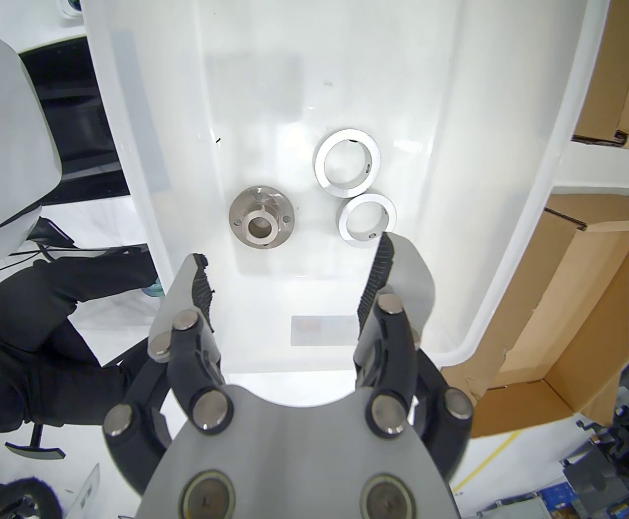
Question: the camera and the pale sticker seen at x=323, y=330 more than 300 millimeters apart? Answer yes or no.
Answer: No

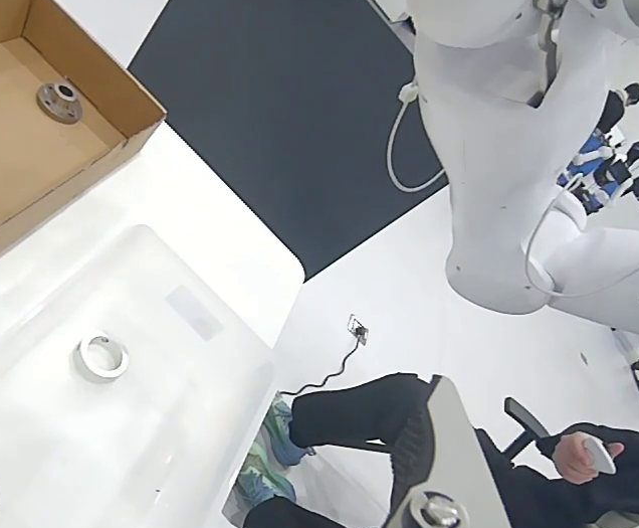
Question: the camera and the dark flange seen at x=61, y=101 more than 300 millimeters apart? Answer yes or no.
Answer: Yes

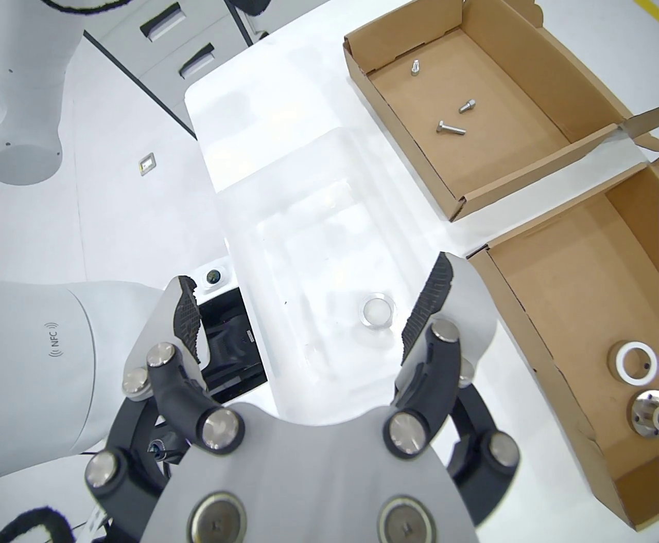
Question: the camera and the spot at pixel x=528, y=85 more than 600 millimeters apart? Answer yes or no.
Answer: No

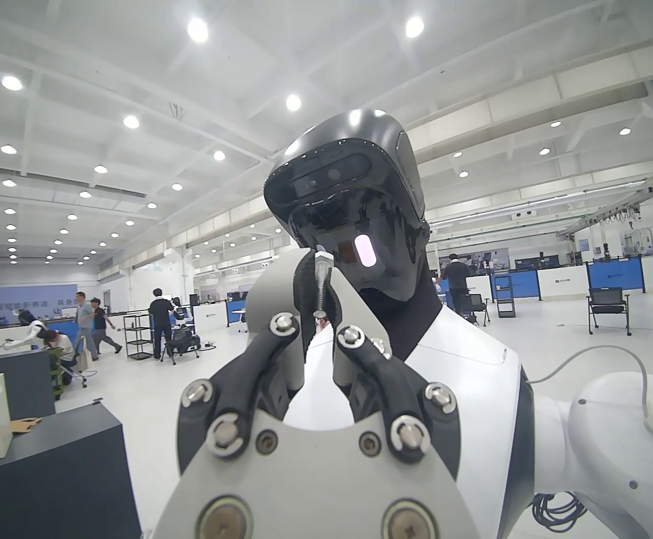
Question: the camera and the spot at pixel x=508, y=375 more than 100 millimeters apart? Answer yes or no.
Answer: Yes

